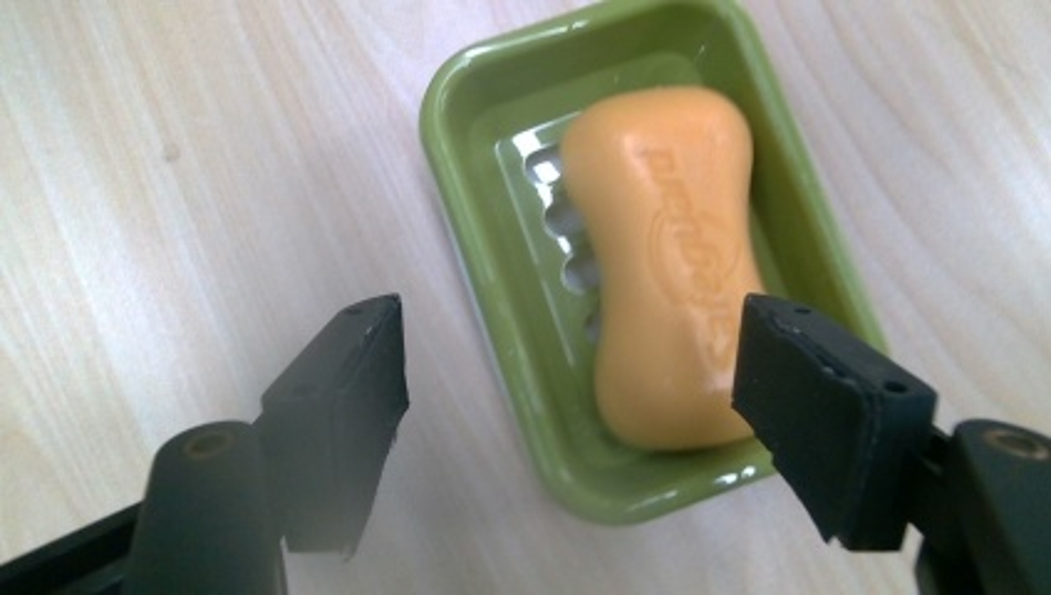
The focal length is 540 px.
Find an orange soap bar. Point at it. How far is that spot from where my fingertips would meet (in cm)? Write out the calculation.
Where the fingertips would meet: pixel (567, 328), depth ≈ 11.2 cm
Orange soap bar: pixel (658, 142), depth ≈ 14.1 cm
Ahead = object depth − fingertip depth = 14.1 − 11.2 = 2.9 cm
Right of the fingertips ≈ 2.6 cm
Down from the fingertips ≈ -4.7 cm
Distance = √(ahead² + right² + down²) = √(2.9² + 2.6² + (-4.7)²) = 6.1 cm
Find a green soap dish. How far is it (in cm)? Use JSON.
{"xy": [511, 88], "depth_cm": 15.1}
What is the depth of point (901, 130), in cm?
17.4
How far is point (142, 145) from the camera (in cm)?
17.7
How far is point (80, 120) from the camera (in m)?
0.18
